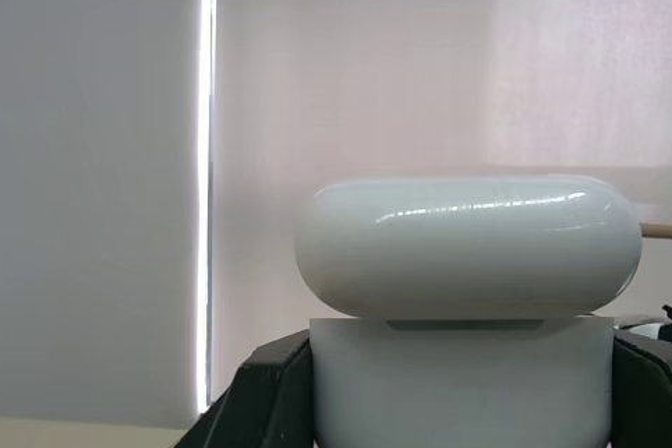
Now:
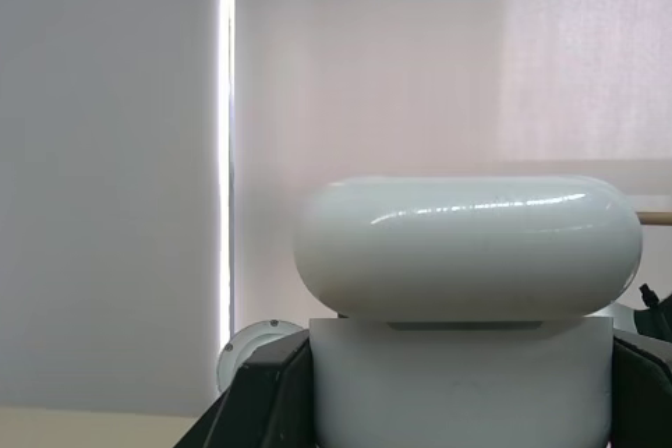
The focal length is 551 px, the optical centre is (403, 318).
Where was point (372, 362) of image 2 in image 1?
moved
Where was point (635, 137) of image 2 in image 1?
[616, 145]
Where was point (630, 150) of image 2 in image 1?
[612, 158]
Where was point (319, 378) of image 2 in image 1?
on the gripper
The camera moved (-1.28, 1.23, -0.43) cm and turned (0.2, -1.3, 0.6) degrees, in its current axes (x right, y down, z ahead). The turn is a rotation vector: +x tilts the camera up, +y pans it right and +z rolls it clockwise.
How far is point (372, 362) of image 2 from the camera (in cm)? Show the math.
In image 1: it moved, so can't triangulate
Estimated depth ≈ 8.8 cm
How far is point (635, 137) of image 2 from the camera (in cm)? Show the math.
In image 1: (616, 145)
Lens distortion: small
With the camera's turn undone = (616, 145) rotated by (-0.2, 1.3, -0.6) degrees = (628, 143)
Parallax in x = 628 - 635 = -7 px, too small to triangulate
Estimated depth ≈ 96.9 cm
